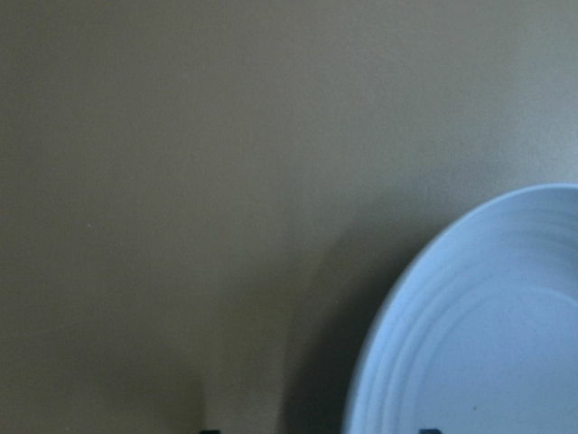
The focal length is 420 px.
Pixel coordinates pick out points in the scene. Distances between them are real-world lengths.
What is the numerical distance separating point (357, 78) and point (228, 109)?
63 millimetres

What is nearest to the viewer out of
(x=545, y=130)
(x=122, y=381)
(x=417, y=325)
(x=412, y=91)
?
(x=122, y=381)

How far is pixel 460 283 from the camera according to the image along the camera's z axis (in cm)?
18.8

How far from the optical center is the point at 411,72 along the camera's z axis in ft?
0.665

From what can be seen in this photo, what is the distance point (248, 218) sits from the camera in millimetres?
172

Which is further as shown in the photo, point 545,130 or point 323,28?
point 545,130

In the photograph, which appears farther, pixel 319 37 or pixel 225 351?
pixel 319 37

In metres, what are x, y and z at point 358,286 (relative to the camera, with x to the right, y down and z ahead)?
(0.030, 0.029, 0.183)

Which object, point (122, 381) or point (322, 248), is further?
point (322, 248)

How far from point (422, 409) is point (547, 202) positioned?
108mm

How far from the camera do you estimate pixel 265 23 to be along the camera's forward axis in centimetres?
18.1

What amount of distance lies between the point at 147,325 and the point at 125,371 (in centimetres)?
1.7

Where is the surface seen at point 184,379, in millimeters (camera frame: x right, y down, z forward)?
(-39, 60, 157)

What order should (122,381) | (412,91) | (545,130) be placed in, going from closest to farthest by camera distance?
(122,381) < (412,91) < (545,130)

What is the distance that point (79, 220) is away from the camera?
0.502 feet

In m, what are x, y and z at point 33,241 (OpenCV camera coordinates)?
(-0.090, 0.008, 0.148)

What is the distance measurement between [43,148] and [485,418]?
21.4 centimetres

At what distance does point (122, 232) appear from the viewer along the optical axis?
0.157 metres

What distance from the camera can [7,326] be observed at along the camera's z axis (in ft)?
0.466

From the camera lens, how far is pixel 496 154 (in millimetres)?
213

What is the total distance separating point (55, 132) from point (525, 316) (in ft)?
0.718

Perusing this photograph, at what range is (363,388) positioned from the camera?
0.546 feet

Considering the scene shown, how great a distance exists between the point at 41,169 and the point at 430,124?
168mm
